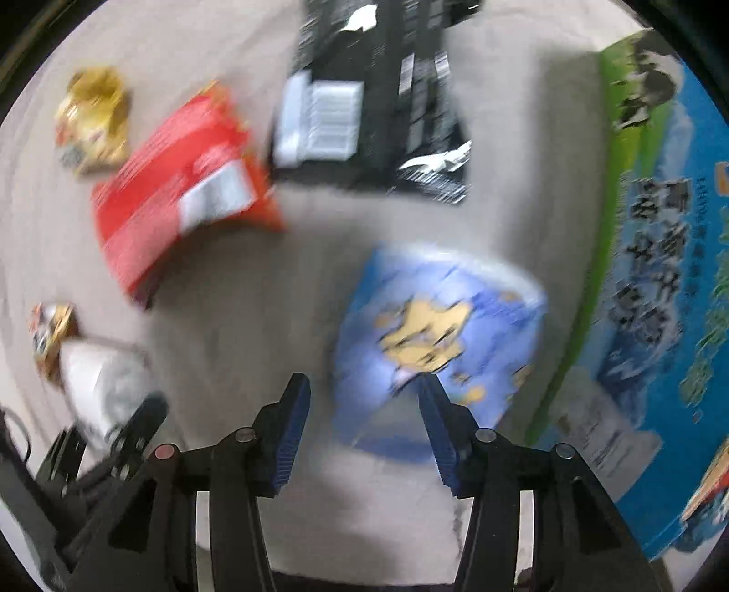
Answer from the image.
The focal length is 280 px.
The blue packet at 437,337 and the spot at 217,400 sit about 0.127 m from each other.
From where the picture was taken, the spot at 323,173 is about 0.101 m away.
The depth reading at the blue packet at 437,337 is 0.119 m.
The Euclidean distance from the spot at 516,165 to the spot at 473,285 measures 0.057 m.
